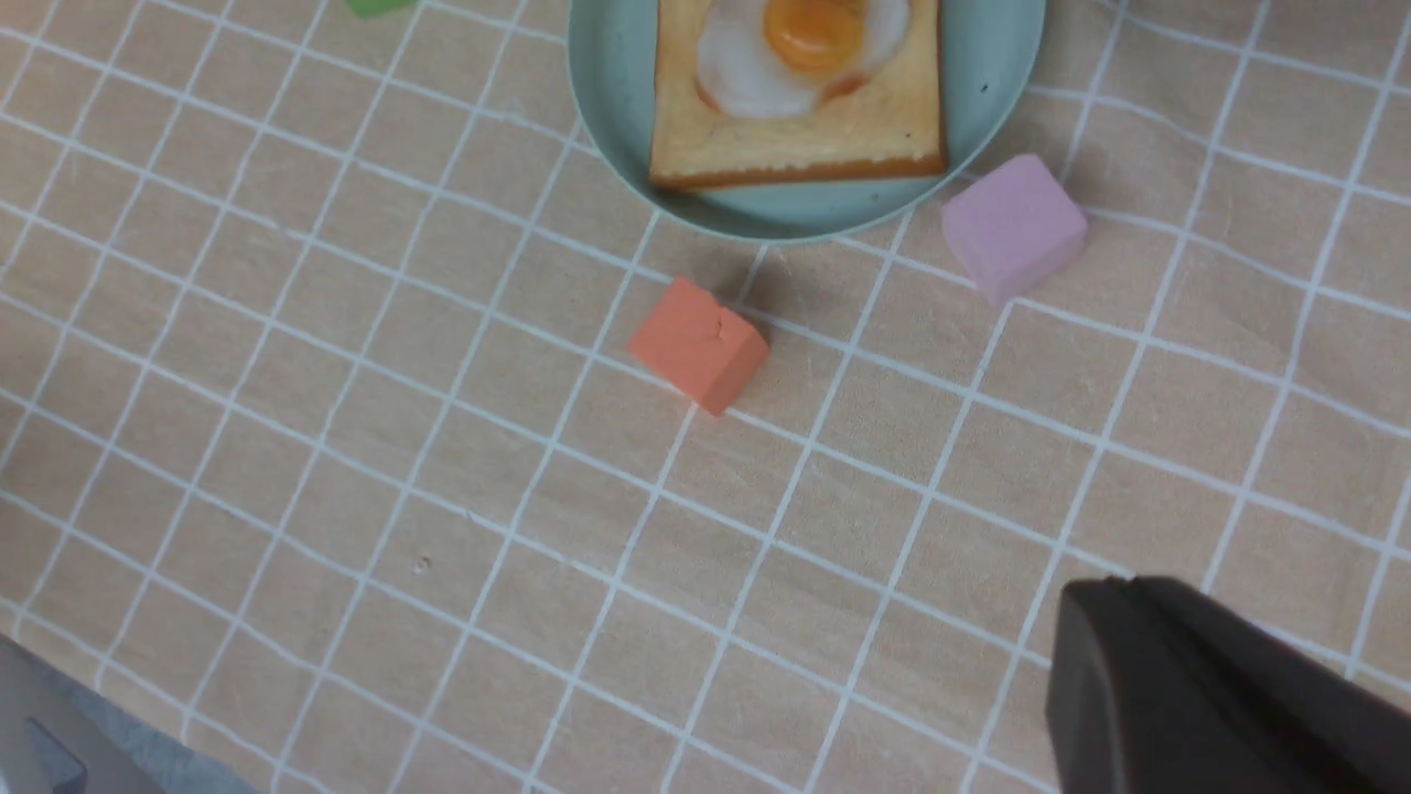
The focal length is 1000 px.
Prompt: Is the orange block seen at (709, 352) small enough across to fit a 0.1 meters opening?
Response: yes

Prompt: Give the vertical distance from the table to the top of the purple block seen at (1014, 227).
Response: approx. 0.033 meters

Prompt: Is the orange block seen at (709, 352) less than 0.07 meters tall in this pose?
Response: yes

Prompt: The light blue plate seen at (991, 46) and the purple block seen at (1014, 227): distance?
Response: approx. 0.088 meters

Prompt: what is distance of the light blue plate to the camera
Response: approx. 0.388 meters

